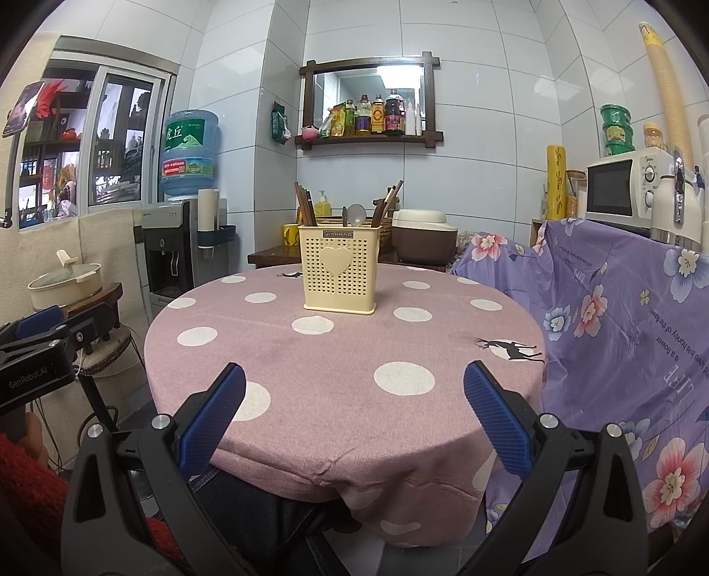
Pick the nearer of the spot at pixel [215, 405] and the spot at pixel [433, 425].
The spot at pixel [215, 405] is nearer.

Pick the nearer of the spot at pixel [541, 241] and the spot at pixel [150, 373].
The spot at pixel [150, 373] is nearer.

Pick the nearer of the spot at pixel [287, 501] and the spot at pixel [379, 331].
The spot at pixel [287, 501] is nearer.

